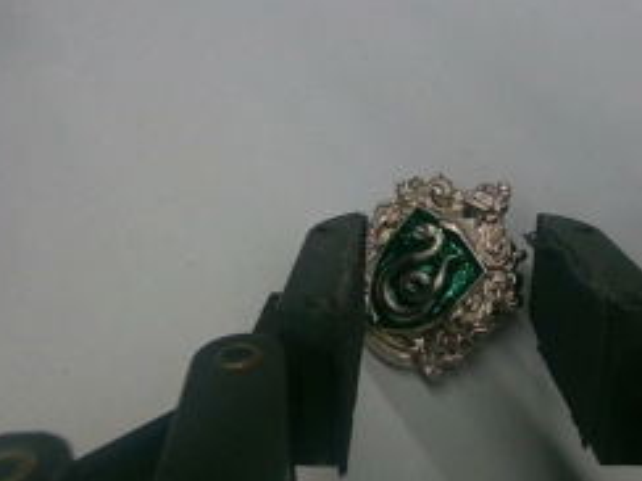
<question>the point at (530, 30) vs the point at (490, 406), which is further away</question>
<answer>point at (530, 30)</answer>
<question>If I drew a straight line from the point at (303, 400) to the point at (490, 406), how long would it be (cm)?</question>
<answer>4.8</answer>
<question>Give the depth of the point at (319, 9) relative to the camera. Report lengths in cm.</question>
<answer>14.8</answer>
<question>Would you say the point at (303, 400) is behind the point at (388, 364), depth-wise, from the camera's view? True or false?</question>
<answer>false</answer>
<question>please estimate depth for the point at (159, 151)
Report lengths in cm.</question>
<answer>14.6</answer>
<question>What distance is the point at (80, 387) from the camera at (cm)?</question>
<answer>12.9</answer>
